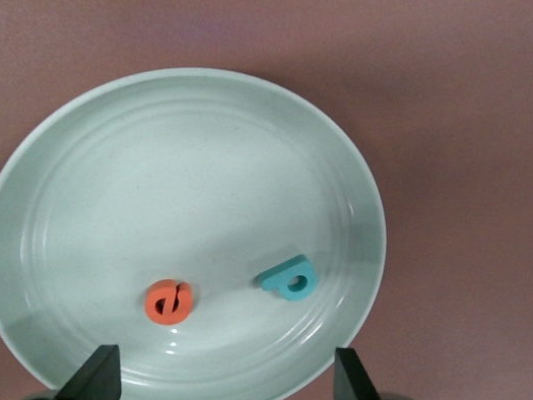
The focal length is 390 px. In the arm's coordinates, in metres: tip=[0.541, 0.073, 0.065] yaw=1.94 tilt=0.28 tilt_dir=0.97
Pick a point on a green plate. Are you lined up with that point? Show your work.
Green plate: at (60, 175)
Where the gripper would land: (217, 282)
Offset right in the image ≈ -0.071 m
Offset up in the image ≈ 0.068 m
Image right, in the arm's axes = (cos(yaw), sin(yaw)) = (cos(1.94), sin(1.94)) = (-0.361, 0.933)
Image up, in the arm's axes = (-sin(yaw), cos(yaw)) = (-0.933, -0.361)
Move = offset right · image right + offset up · image up = -0.071 · (-0.361, 0.933) + 0.068 · (-0.933, -0.361) = (-0.038, -0.091) m
Target = tip + move = (0.541, 0.073) + (-0.038, -0.091) = (0.503, -0.018) m
Length of the move = √((-0.038)² + (-0.091)²) = 0.099 m
Lined up (within 0.02 m)? 0.099 ≥ 0.02, so no
